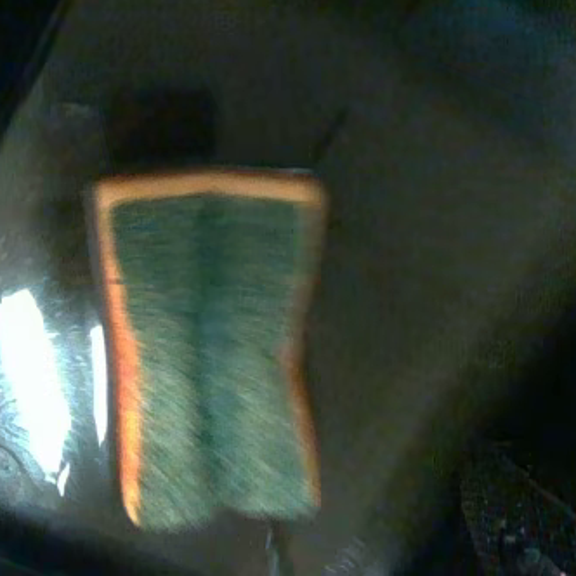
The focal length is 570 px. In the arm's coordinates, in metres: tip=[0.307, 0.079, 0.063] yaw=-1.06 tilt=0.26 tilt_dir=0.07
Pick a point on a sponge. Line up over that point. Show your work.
Sponge: pixel (210, 351)
Where the gripper would land: (189, 361)
Gap right in the picture ~ 0.005 m
Gap up in the picture ~ 0.003 m
Picture right, in the arm's axes = (cos(yaw), sin(yaw)) = (cos(-1.06), sin(-1.06)) = (0.489, -0.872)
Picture up, in the arm's axes = (-sin(yaw), cos(yaw)) = (0.872, 0.489)
Move = gap right * picture right + gap up * picture up = 0.005 * (0.489, -0.872) + 0.003 * (0.872, 0.489) = (0.005, -0.003) m
Target = tip + move = (0.307, 0.079) + (0.005, -0.003) = (0.312, 0.076) m
Length of the move = sqrt(0.005**2 + (-0.003)**2) = 0.006 m
Lined up before the move (within 0.02 m)? 0.006 < 0.02, so yes
